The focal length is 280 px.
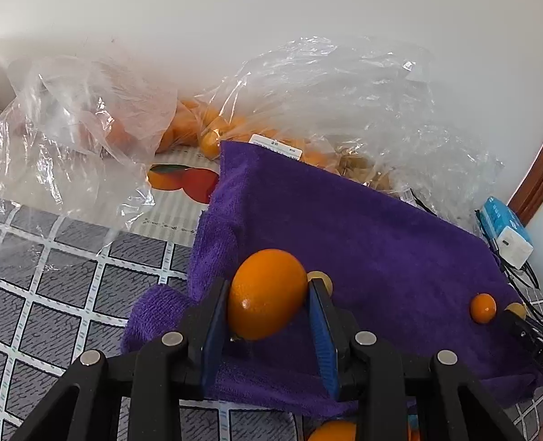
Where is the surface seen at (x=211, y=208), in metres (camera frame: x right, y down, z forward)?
(-0.042, -0.009, 0.193)

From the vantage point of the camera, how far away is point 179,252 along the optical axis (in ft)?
0.602

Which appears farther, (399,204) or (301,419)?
(399,204)

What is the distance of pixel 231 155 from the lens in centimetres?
24.6

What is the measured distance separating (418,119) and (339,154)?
0.137 metres

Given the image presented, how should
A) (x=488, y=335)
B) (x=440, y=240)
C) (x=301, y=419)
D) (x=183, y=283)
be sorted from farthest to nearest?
1. (x=440, y=240)
2. (x=488, y=335)
3. (x=183, y=283)
4. (x=301, y=419)

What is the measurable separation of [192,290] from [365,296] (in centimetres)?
13.7

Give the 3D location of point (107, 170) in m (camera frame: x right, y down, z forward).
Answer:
(-0.122, -0.037, 0.178)

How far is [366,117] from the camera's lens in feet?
1.080

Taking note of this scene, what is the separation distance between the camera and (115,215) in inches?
6.90

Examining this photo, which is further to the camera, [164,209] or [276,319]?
[164,209]

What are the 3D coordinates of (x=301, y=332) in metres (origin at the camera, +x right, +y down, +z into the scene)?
(0.020, 0.072, 0.167)

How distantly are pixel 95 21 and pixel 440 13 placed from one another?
48.5 centimetres

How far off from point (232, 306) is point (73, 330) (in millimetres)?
101

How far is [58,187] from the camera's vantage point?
16.0 centimetres

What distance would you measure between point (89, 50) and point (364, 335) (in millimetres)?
435

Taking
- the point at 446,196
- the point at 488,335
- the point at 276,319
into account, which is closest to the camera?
the point at 276,319

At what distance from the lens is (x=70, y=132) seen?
174mm

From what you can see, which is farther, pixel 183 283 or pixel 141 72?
pixel 141 72

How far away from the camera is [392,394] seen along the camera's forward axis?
2.13 inches

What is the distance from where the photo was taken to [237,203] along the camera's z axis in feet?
0.632

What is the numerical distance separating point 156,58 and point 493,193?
699mm

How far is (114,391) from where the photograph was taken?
0.201 ft
